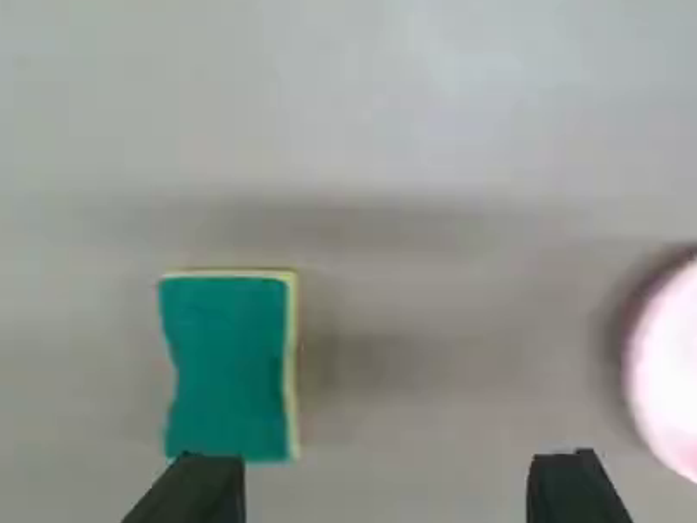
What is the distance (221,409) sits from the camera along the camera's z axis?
37.1cm

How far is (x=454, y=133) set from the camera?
35.8cm

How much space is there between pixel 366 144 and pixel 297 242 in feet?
0.218

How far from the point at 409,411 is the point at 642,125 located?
0.209 m

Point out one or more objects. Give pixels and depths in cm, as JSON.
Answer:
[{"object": "green-topped sponge", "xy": [232, 363], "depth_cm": 36.6}]

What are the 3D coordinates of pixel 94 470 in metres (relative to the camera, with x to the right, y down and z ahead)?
(-0.148, 0.123, 0.415)

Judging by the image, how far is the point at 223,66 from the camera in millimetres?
362

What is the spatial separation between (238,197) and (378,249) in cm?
8.1

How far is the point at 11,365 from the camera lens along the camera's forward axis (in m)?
0.406

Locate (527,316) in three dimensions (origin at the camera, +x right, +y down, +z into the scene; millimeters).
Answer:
(102, 32, 374)

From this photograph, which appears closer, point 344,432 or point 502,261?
point 502,261

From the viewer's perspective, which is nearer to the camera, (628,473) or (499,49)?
(499,49)

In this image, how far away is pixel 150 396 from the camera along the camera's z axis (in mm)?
403

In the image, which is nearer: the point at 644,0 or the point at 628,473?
the point at 644,0

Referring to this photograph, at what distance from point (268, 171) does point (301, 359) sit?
0.108 metres

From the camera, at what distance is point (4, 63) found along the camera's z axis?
1.219ft

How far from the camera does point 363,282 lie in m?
0.378

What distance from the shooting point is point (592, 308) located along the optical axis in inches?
14.55
